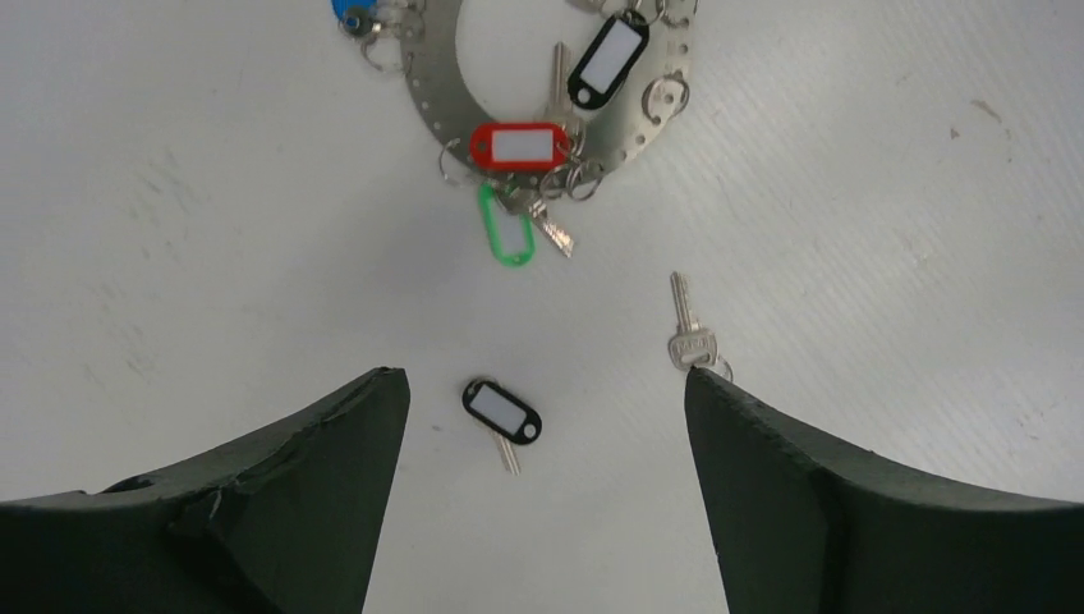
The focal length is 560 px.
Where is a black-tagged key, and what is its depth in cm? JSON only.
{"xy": [615, 50], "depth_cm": 25.3}
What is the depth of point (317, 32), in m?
0.269
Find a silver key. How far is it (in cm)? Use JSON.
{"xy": [524, 204], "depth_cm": 27.9}
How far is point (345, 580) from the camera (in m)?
0.106
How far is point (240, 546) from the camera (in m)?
0.071
